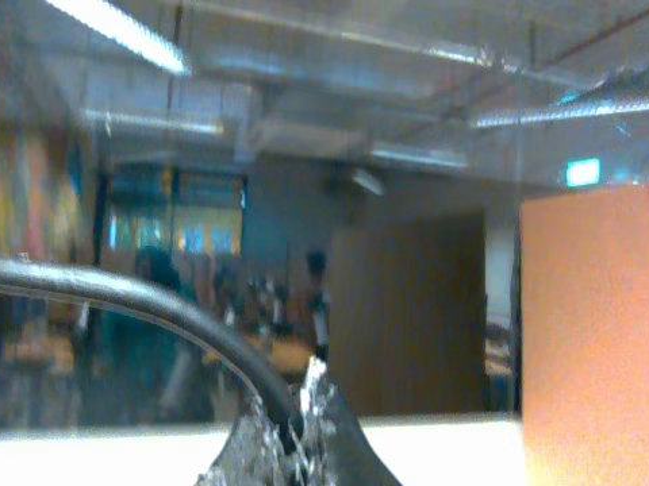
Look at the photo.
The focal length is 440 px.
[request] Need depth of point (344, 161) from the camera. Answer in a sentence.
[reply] The depth at point (344, 161) is 2.23 metres.
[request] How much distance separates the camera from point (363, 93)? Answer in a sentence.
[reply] Point (363, 93) lies at roughly 2.22 metres from the camera.
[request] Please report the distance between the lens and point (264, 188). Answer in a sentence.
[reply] Point (264, 188) appears at a camera distance of 2.06 metres.
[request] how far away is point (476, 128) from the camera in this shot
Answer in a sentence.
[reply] The range from the camera to point (476, 128) is 2.53 metres.
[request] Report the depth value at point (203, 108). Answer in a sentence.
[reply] The depth of point (203, 108) is 1.98 metres.
